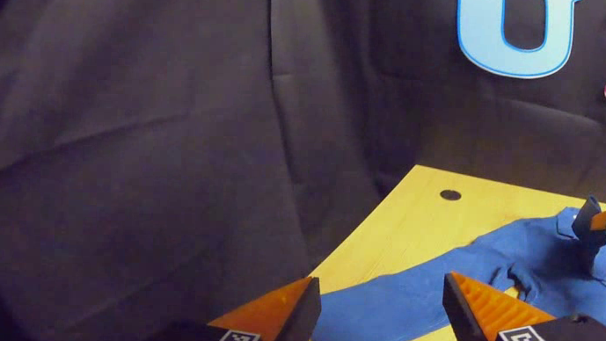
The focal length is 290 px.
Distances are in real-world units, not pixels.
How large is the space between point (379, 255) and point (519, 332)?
1.345ft

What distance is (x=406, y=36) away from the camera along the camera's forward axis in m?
0.575

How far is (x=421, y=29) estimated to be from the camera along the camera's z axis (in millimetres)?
544

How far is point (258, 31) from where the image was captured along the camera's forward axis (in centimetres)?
57.0

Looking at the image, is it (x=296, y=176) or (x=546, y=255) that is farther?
(x=296, y=176)

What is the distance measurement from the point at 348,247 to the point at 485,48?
1.876 feet

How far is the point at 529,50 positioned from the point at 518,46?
1.17 inches

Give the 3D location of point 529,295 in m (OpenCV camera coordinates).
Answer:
(0.310, 0.217, 0.269)

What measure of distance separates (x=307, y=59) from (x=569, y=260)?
0.781 metres

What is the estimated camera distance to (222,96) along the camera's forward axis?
0.568 metres

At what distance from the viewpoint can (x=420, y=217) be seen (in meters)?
0.533

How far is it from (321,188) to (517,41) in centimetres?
68.9

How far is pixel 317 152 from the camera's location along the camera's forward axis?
2.550 ft

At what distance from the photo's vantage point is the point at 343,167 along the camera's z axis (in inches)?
33.30

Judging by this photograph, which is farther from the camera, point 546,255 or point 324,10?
point 324,10

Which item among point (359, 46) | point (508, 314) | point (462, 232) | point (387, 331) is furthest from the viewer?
point (359, 46)

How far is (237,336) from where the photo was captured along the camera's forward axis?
80 millimetres

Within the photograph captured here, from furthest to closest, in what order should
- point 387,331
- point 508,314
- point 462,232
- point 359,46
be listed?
point 359,46, point 462,232, point 387,331, point 508,314

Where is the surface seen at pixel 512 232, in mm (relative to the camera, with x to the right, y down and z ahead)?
(394, 144, 421)

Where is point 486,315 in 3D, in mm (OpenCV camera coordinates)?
(67, 68, 80)

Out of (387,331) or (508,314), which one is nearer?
(508,314)

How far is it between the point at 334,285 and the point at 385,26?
25.69 inches

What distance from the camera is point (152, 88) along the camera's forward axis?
463 millimetres
